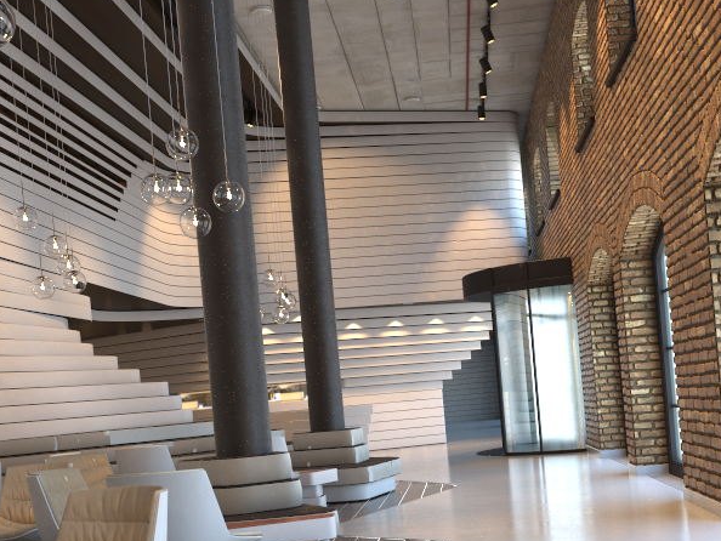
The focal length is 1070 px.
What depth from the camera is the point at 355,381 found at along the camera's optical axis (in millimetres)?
20577

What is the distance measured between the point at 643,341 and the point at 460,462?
4820mm

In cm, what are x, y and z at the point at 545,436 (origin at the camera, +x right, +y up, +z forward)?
(265, -236, 1509)

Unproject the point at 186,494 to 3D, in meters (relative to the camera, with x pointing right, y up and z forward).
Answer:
(-0.80, -1.02, 4.83)

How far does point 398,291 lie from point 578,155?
260 inches

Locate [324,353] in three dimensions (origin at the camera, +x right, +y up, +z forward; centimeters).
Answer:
(-38, -88, 1134)

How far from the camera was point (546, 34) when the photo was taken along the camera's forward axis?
53.4 feet

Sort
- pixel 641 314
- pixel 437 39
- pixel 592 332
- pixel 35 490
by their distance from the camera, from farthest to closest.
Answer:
pixel 437 39
pixel 592 332
pixel 641 314
pixel 35 490

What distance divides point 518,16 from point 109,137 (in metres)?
6.23

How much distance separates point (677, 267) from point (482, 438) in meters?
14.1

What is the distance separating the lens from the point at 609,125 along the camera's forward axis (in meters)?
10.9

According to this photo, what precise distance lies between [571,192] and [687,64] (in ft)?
24.1

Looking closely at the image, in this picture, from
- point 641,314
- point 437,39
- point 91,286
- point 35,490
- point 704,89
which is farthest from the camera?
point 437,39

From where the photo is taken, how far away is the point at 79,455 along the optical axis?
8.85 m

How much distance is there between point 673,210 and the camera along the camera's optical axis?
8100 millimetres

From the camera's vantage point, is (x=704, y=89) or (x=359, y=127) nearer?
(x=704, y=89)

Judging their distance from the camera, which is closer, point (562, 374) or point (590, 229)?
point (590, 229)

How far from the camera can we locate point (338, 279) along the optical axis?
19.5 meters

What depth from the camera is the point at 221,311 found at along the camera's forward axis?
699 cm

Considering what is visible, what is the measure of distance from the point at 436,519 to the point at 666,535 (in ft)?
7.60

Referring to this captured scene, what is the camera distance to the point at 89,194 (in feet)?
49.6

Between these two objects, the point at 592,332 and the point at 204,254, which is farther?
the point at 592,332

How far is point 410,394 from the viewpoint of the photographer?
68.9 ft
